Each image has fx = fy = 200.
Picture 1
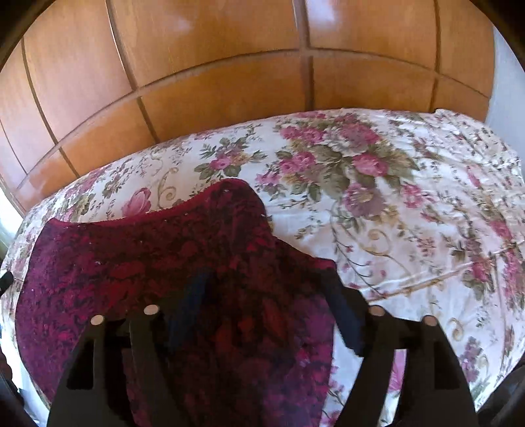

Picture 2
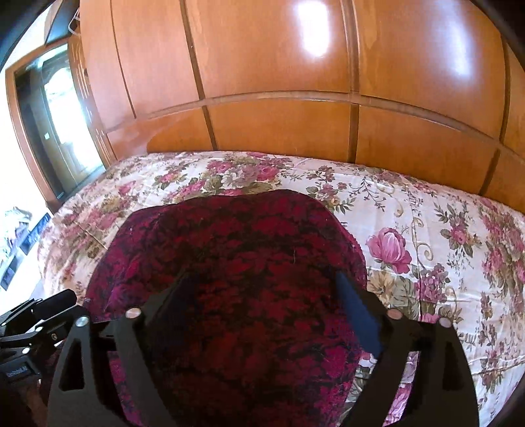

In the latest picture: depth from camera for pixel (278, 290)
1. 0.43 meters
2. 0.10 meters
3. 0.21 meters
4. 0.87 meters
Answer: 2
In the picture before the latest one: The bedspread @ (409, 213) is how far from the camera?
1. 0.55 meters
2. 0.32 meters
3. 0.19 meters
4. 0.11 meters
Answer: 3
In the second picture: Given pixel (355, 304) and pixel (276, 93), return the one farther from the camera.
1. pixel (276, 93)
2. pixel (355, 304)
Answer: 1
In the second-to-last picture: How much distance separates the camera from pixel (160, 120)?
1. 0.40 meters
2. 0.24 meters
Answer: 1
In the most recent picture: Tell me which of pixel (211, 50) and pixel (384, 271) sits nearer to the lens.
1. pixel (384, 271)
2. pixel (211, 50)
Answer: 1
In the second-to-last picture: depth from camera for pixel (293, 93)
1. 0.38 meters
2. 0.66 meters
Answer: 1
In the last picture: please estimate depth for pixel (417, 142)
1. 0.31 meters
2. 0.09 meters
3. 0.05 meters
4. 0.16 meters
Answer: 1
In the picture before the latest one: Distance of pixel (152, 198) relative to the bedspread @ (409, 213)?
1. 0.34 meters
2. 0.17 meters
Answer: 1
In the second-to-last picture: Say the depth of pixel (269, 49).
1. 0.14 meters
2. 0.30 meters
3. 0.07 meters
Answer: 2
